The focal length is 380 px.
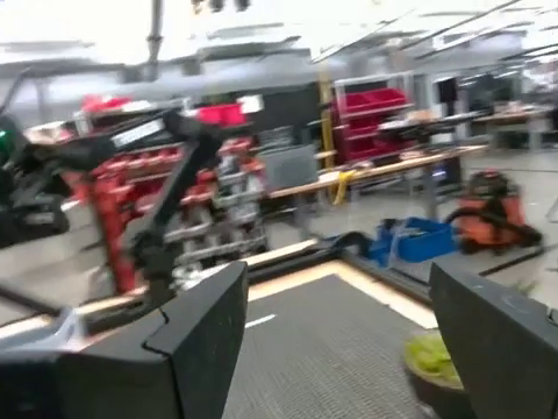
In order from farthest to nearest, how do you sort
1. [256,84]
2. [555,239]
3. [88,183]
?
[256,84], [555,239], [88,183]

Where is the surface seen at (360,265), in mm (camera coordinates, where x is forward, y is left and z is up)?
(734, -164, -112)

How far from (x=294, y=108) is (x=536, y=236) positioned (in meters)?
3.29

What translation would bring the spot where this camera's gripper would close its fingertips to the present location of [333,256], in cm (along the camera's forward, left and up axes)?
(71.2, -10.3, -8.5)

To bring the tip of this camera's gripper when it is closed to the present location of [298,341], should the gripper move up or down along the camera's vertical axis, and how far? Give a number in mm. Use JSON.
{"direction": "down", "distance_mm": 169}

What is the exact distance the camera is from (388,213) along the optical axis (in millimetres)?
3867

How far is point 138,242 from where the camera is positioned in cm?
69.0

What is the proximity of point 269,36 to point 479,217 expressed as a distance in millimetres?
3487

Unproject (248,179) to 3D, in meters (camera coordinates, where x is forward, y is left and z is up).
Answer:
(2.392, 0.189, 0.187)

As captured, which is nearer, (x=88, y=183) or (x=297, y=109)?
(x=88, y=183)

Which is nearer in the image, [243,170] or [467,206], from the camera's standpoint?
[243,170]

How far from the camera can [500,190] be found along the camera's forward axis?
8.548ft

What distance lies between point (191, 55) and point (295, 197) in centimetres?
295.4

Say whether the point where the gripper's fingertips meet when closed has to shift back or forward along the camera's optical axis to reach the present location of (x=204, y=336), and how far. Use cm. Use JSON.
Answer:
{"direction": "back", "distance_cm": 3.6}

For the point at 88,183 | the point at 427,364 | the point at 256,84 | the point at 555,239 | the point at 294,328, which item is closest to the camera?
the point at 427,364

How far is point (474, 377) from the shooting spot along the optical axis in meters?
0.08

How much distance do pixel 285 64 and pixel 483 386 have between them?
5.30 m

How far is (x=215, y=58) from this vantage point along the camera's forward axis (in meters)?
4.78

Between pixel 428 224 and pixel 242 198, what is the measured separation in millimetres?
1612

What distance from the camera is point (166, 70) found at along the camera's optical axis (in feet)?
15.23

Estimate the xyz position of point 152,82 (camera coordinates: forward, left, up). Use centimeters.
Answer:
(460.6, 150.8, 153.3)

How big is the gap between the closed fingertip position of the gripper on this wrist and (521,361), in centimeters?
5.1

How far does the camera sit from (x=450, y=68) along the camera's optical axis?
16.152 feet

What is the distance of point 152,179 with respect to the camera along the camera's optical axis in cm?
232.2

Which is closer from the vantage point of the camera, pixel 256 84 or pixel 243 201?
pixel 243 201

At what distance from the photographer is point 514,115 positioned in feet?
15.11

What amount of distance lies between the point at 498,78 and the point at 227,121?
13.181 feet
